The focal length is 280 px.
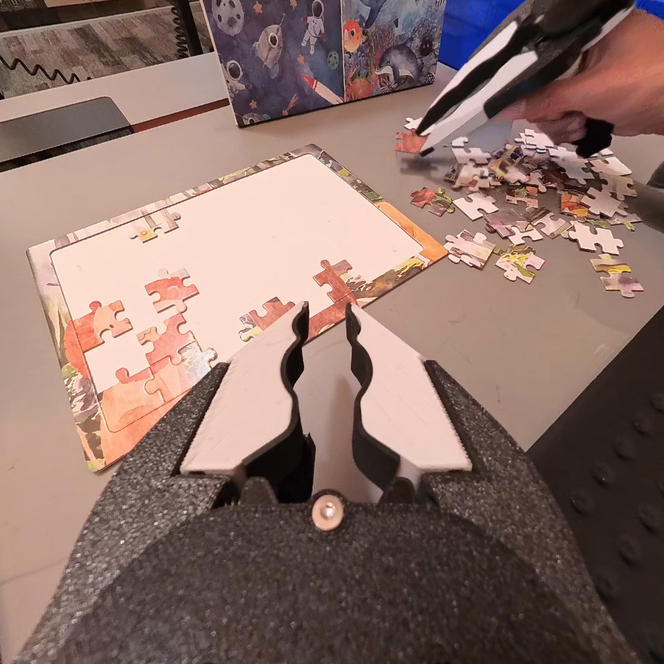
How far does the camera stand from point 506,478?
61mm

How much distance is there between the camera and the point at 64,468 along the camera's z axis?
163 millimetres

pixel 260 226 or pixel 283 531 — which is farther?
pixel 260 226

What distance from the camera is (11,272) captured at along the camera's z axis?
0.758 ft

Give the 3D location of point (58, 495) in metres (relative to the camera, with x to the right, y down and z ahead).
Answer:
(-0.153, 0.092, 0.156)

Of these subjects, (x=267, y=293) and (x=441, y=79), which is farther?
(x=441, y=79)

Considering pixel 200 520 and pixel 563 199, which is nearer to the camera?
pixel 200 520

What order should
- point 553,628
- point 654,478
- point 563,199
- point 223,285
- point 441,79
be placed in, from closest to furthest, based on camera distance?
point 553,628 < point 654,478 < point 223,285 < point 563,199 < point 441,79

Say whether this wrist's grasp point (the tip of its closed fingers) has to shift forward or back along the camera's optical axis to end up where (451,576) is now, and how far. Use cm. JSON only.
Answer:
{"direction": "back", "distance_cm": 10.9}

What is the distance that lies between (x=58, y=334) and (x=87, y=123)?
12.27 inches

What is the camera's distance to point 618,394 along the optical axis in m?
0.175

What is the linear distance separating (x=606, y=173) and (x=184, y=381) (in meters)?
0.474

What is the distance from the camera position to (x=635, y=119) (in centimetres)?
22.9

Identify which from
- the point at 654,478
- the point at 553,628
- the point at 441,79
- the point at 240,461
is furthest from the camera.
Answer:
the point at 441,79

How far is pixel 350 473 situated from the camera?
0.537 ft

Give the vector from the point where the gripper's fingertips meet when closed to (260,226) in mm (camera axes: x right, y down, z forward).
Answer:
(-67, -85, 110)

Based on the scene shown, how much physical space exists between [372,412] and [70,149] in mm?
472

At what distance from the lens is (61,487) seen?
15.8cm

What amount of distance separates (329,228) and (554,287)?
20.0 centimetres

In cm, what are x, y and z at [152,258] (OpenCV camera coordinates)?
(-15.6, -6.3, 24.2)

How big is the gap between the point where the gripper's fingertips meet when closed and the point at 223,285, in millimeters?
120

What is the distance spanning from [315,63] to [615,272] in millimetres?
392

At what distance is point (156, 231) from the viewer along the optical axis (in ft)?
0.850

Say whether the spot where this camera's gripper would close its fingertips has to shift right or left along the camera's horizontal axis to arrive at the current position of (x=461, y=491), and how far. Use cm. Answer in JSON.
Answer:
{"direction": "right", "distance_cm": 2.7}

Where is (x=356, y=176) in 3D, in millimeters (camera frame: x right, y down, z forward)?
(26, -169, 303)

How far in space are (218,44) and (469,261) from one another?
1.113ft

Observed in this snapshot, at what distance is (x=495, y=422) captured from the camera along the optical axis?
0.243 feet
